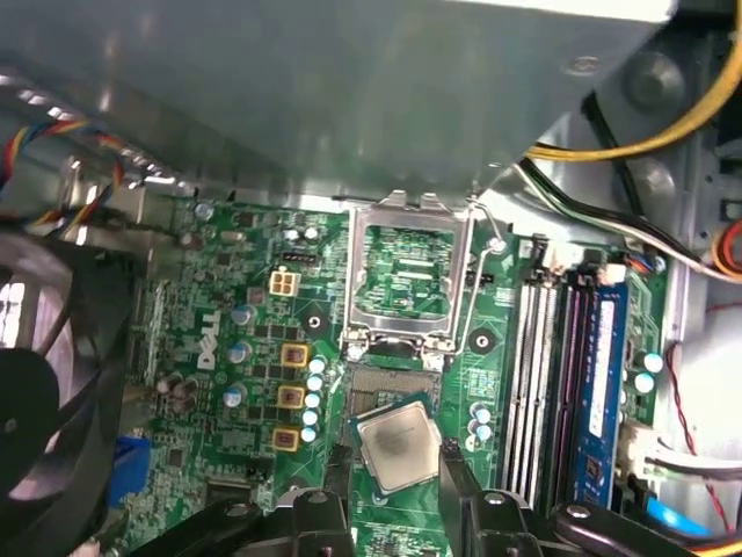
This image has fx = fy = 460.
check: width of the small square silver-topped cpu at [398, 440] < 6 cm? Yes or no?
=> Yes.
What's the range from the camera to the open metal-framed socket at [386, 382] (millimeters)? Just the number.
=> 203
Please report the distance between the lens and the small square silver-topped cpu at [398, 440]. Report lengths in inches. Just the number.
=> 7.8
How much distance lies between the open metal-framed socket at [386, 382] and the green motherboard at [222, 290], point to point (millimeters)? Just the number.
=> 85
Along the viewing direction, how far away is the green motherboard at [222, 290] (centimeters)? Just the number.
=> 20.7
